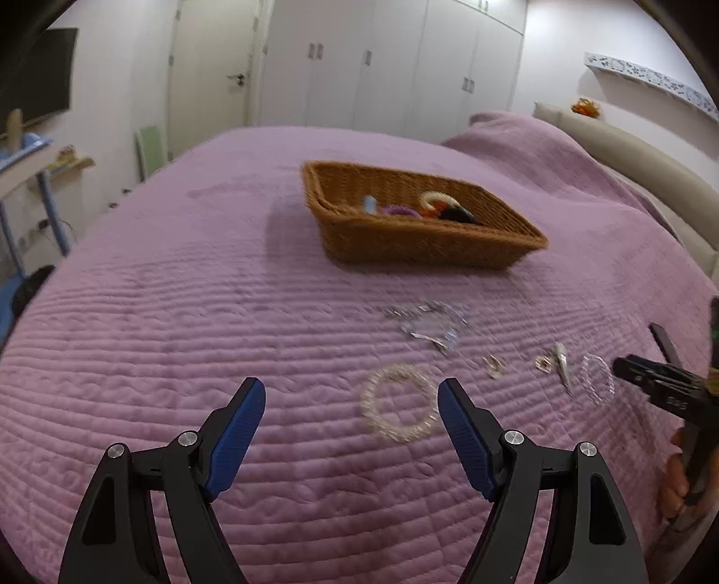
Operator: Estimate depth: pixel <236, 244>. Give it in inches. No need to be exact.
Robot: 11 inches.
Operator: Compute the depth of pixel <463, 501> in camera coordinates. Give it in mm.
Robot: 116 millimetres.
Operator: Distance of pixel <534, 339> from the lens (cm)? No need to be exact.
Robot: 23 centimetres.
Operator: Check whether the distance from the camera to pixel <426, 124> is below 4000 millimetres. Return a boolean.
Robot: True
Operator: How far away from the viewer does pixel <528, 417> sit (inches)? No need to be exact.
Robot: 6 inches.
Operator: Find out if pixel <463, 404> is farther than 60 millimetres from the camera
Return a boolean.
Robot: True
